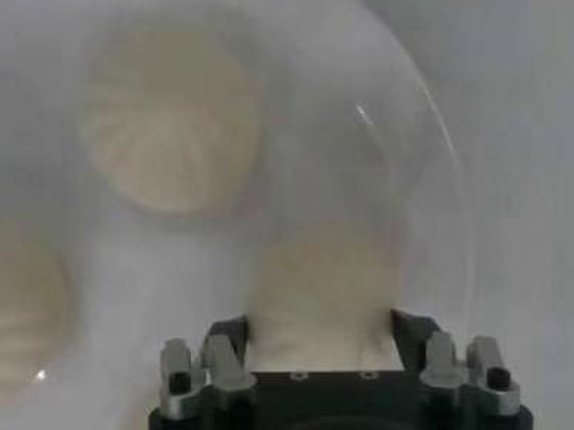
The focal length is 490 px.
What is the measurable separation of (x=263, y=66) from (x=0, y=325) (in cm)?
16.1

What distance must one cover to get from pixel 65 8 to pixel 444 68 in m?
0.19

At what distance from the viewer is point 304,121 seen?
237mm

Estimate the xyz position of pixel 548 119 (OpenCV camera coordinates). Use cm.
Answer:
(15.6, -5.7, 28.3)

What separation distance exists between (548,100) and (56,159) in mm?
269

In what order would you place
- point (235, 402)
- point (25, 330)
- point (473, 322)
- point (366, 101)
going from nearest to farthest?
point (235, 402) → point (25, 330) → point (366, 101) → point (473, 322)

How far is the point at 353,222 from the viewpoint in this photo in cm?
24.8

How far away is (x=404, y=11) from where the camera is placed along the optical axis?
25.7 cm

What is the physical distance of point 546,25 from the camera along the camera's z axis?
0.28 metres

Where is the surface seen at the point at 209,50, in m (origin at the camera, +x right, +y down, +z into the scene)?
(-0.036, -0.075, 0.223)

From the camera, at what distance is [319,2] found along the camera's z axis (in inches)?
8.78

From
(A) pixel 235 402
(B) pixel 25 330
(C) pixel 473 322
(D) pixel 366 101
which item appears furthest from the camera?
(C) pixel 473 322

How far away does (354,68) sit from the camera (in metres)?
0.23

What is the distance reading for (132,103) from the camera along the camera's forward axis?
0.716ft

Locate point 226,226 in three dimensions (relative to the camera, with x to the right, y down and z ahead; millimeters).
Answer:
(-29, 6, 234)

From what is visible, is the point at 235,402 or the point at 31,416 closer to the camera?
the point at 235,402

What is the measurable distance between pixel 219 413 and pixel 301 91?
15.0cm

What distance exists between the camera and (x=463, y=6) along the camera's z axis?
0.870 ft

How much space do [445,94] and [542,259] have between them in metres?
0.12

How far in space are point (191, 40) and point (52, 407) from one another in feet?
0.58

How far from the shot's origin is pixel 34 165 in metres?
0.21

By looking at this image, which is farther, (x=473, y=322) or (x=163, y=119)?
(x=473, y=322)

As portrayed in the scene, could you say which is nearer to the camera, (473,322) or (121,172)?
(121,172)
